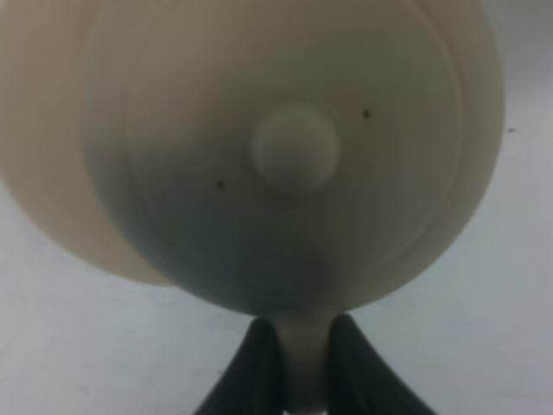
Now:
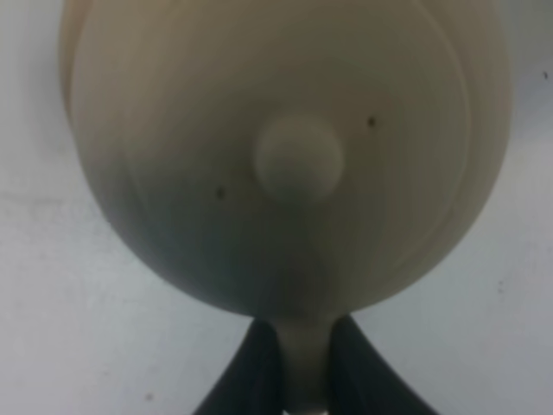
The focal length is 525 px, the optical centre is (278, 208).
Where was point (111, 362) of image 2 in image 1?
[27, 355]
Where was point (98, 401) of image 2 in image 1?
[18, 387]
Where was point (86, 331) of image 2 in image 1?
[4, 327]
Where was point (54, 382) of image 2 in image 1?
out of view
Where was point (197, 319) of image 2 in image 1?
[99, 320]
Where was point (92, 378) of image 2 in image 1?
[12, 367]
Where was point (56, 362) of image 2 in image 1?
out of view
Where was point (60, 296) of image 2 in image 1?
out of view
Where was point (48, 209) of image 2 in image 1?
out of view
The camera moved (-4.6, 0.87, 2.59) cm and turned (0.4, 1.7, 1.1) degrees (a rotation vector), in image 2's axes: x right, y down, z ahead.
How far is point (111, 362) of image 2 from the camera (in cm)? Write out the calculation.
Same point in image 1: (27, 355)
Lens distortion: small
With the camera's turn undone = (27, 355) rotated by (-0.4, -1.7, -1.1) degrees = (10, 366)
Disparity in x = 10 - 111 = -101 px
Pixels from centre = 10 - 278 = -268 px
Depth = (focal length * move right - pixels from centre * move ahead) / disparity = (525 * (-4.6) - (-268) * 2.59) / (-101) = (-2415 - (-694.12)) / (-101) = -1720.88 / (-101) = 17.0 cm
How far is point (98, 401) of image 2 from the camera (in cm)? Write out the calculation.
Same point in image 1: (18, 387)
Lens distortion: small
With the camera's turn undone = (18, 387) rotated by (-0.4, -1.7, -1.1) degrees = (1, 399)
Disparity in x = 1 - 98 = -97 px
Pixels from centre = 1 - 278 = -277 px
Depth = (focal length * move right - pixels from centre * move ahead) / disparity = (525 * (-4.6) - (-277) * 2.59) / (-97) = (-2415 - (-717.43)) / (-97) = -1697.57 / (-97) = 17.5 cm
